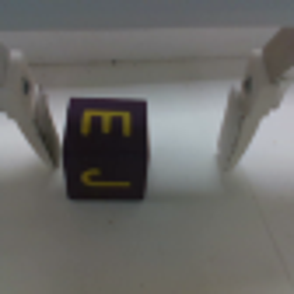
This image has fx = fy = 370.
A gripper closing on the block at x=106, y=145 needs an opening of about 31 millimeters.
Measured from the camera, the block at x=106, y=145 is 146 millimeters away.
